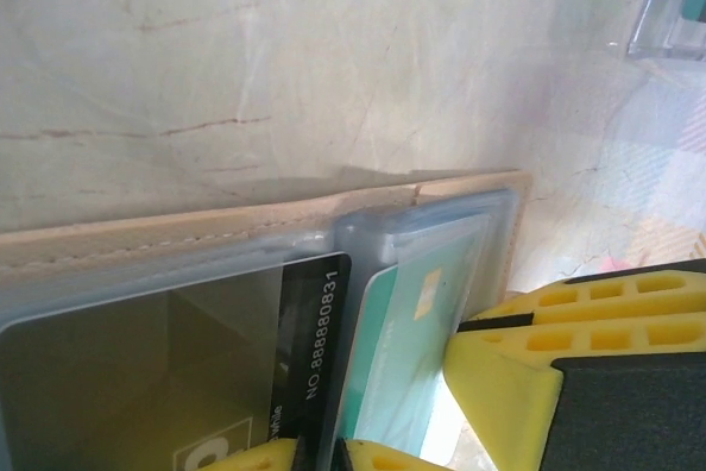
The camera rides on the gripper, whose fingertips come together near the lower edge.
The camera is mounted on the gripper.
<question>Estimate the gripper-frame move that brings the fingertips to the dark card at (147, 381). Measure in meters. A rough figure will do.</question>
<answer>left 0.02 m; up 0.03 m; back 0.02 m</answer>
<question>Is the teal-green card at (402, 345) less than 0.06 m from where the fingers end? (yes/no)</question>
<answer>yes</answer>
